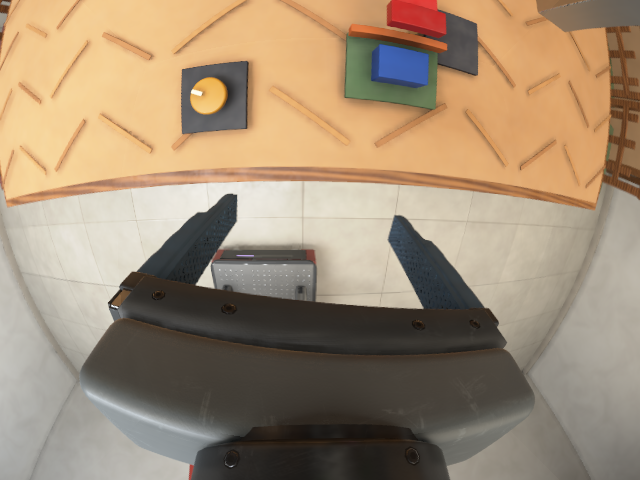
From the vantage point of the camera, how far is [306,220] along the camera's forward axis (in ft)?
4.396

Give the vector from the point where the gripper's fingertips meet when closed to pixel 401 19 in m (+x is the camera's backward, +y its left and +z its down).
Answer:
(-0.052, -0.120, -0.296)

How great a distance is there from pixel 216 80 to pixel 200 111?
0.199 ft

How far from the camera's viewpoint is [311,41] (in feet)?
1.227

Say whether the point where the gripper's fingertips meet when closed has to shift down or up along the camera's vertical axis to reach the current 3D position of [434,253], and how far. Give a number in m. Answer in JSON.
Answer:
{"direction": "down", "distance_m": 0.027}

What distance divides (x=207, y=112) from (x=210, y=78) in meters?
0.062

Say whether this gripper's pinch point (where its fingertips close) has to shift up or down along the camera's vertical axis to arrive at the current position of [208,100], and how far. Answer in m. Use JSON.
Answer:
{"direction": "up", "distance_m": 0.220}

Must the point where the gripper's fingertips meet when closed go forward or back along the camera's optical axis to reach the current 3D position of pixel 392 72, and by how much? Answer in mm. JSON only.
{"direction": "forward", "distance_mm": 139}

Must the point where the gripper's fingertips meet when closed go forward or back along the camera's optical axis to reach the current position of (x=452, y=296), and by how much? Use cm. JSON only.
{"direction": "back", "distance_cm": 9.6}

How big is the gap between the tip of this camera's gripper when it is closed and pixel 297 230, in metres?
1.159

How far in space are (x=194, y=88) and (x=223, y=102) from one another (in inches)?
2.46

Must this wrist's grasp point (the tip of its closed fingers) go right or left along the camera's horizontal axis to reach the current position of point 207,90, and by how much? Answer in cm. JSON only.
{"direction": "left", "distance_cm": 18.8}

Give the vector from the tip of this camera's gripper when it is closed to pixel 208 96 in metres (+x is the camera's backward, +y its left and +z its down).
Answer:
(-0.157, 0.187, -0.227)

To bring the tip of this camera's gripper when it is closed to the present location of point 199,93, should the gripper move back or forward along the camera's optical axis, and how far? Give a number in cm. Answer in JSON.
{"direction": "forward", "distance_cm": 14.5}

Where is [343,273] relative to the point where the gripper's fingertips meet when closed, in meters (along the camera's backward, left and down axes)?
(-1.287, -0.141, 0.214)

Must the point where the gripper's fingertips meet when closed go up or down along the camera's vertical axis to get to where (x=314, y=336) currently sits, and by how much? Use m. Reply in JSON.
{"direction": "down", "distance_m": 0.044}

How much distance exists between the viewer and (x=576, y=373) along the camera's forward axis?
157.1 centimetres

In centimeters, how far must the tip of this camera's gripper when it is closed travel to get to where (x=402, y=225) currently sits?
6.9

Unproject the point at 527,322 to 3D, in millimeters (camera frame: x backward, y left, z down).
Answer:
(-1958, -2144, 852)

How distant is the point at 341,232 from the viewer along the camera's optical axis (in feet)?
4.537
